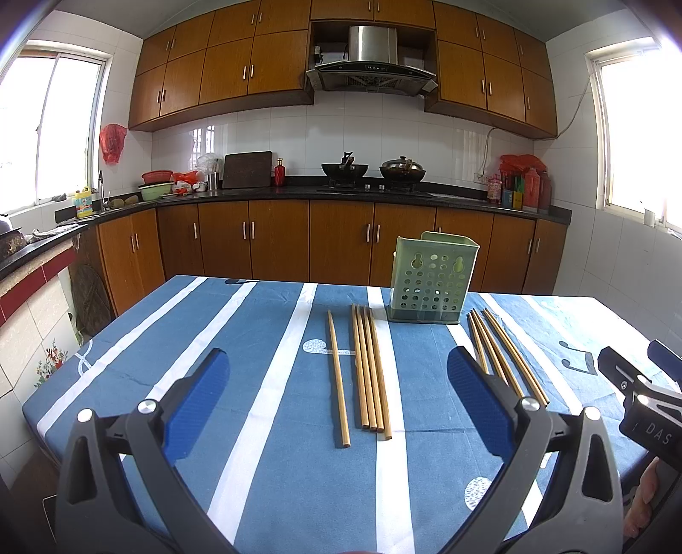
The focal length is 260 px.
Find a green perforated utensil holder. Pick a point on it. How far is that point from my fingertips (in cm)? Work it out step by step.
Where the fingertips would meet: at (339, 346), depth ≈ 13.1 cm
Green perforated utensil holder: at (432, 266), depth ≈ 38.8 cm
Ahead = object depth - fingertip depth = 38.8 - 13.1 = 25.7 cm
Right of the fingertips ≈ 14.2 cm
Down from the fingertips ≈ -5.3 cm
Distance = √(ahead² + right² + down²) = √(25.7² + 14.2² + (-5.3)²) = 29.8 cm
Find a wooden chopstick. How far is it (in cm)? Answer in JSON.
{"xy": [332, 333], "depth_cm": 38.3}
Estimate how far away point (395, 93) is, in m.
1.675
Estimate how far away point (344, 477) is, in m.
0.176
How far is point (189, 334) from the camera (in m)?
0.353
